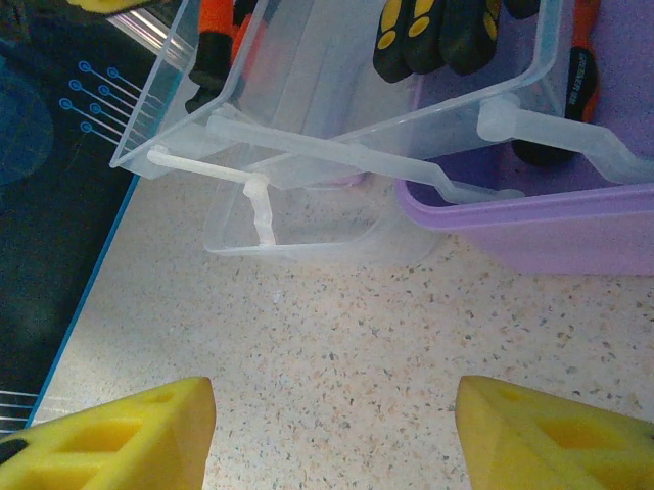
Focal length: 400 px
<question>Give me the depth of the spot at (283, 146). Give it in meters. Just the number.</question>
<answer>0.133</answer>
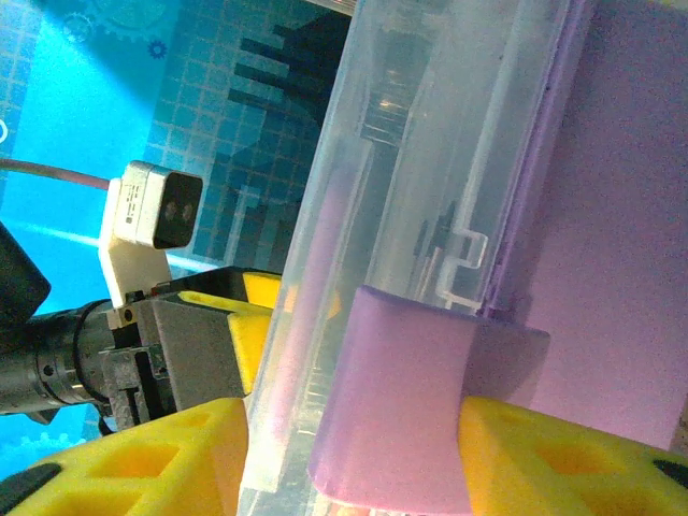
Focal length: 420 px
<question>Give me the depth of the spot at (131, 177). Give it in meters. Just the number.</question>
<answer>0.215</answer>
